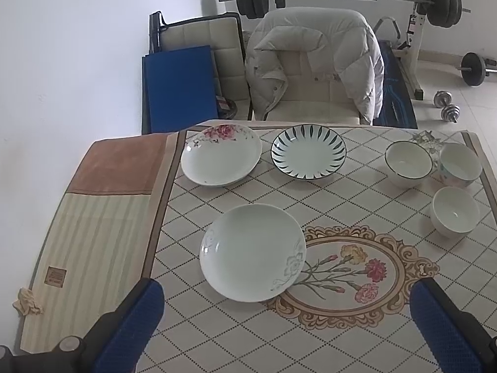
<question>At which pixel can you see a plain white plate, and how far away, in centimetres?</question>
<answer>[252, 252], 59.2 cm</answer>
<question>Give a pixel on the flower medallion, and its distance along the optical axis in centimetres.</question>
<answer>[354, 273], 55.3 cm</answer>
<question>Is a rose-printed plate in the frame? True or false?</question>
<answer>True.</answer>
